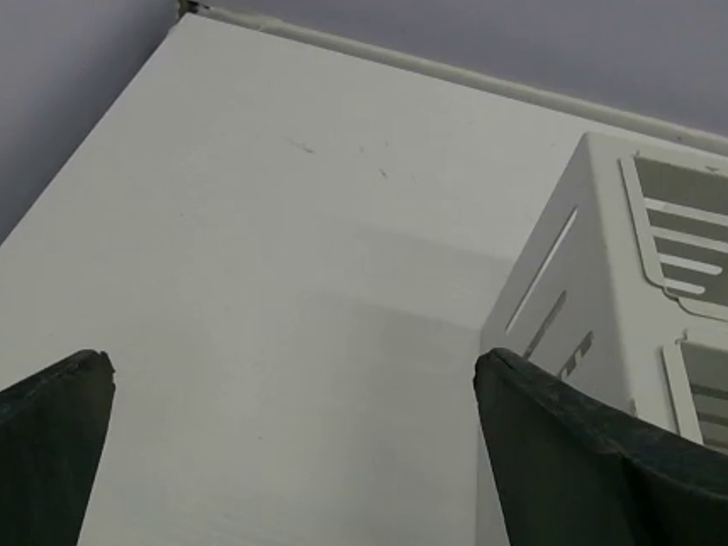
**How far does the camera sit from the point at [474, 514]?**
Around 281 millimetres

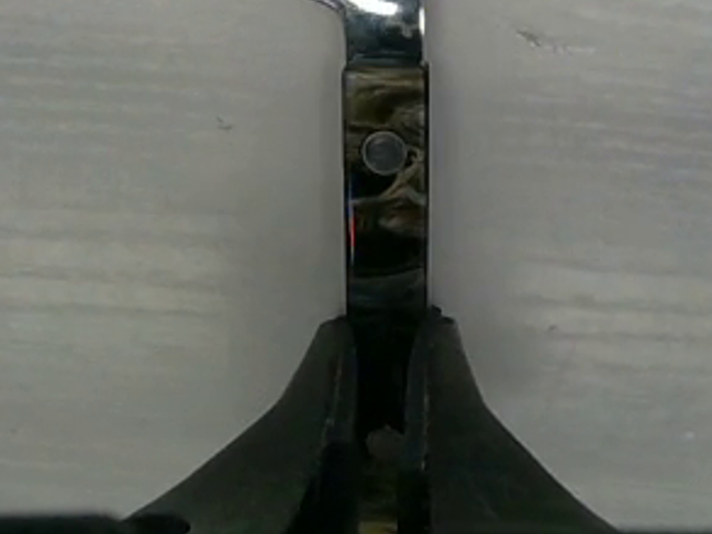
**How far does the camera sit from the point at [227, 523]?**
Around 76 millimetres

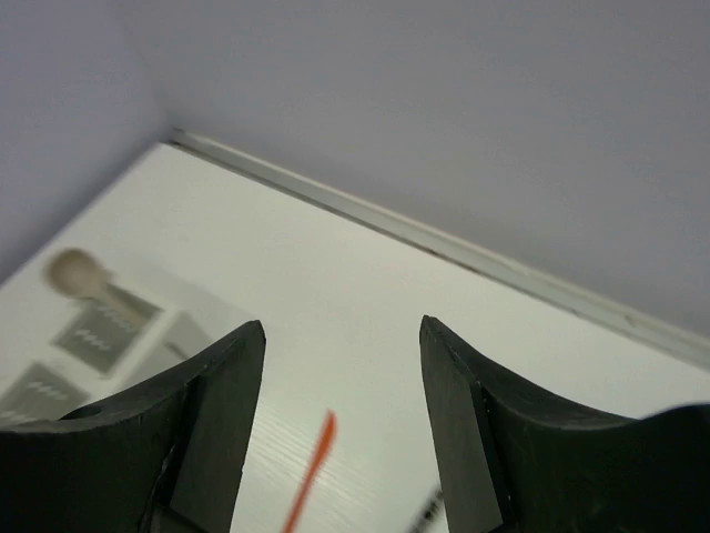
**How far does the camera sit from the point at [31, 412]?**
Around 405 millimetres

